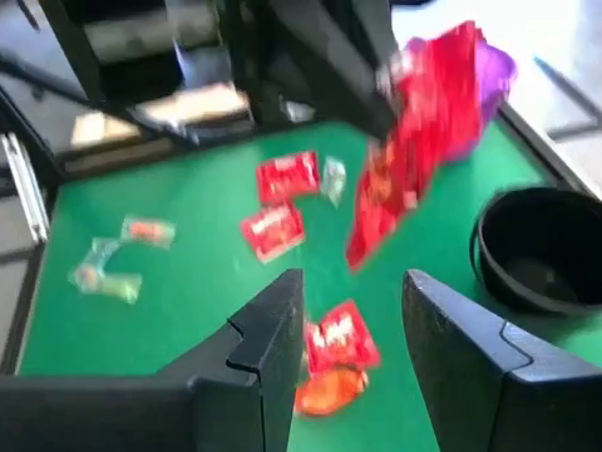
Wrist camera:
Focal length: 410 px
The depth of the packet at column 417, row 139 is 121 millimeters.
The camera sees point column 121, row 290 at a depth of 526 millimeters.
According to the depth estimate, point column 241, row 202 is 601 millimeters from the camera.
